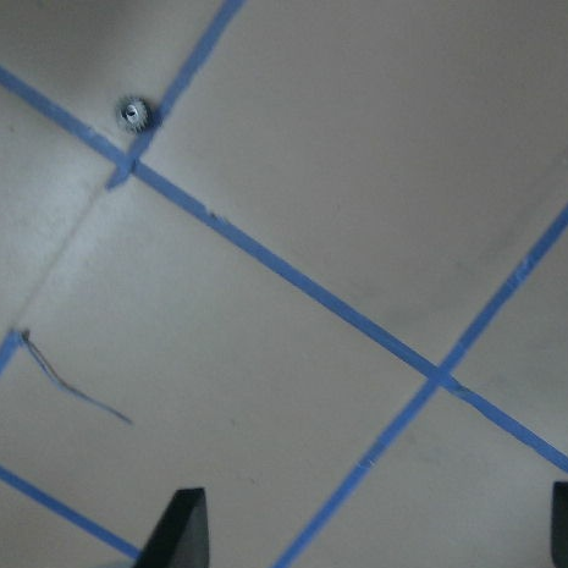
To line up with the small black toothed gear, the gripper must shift left.
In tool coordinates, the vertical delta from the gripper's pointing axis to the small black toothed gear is 15.1 centimeters up.
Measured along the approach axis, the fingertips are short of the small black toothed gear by 20.2 centimeters.
